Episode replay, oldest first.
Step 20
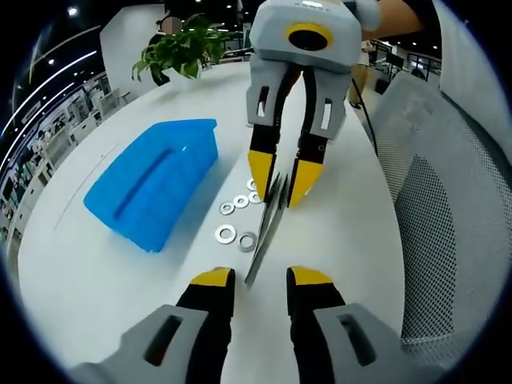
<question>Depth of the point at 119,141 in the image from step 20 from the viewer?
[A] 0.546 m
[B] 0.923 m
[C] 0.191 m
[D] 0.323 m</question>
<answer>D</answer>
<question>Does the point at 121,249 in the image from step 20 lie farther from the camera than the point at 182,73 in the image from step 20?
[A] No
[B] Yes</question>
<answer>A</answer>
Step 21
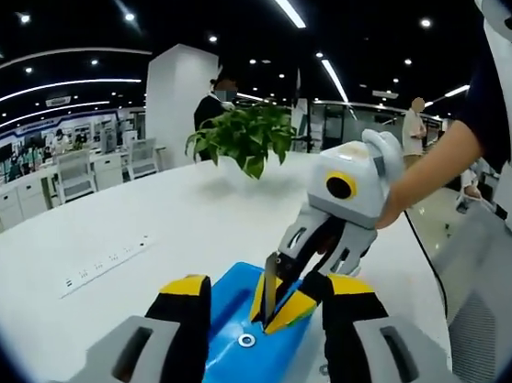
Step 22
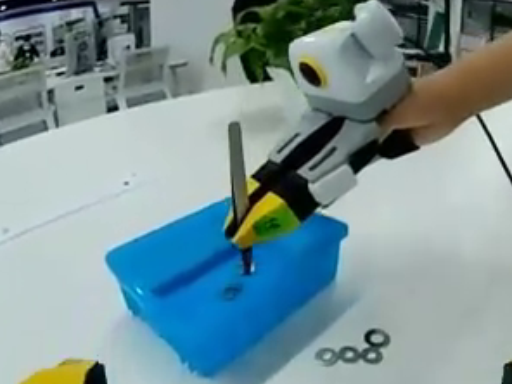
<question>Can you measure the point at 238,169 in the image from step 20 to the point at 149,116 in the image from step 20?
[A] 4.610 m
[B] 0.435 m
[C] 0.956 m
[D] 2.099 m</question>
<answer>B</answer>
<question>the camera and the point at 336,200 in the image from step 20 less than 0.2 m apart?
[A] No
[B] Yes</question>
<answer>B</answer>
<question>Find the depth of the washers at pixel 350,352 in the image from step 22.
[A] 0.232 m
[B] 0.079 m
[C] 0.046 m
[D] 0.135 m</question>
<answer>A</answer>
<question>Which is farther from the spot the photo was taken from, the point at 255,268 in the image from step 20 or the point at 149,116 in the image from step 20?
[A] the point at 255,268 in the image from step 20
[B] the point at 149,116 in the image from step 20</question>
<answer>B</answer>
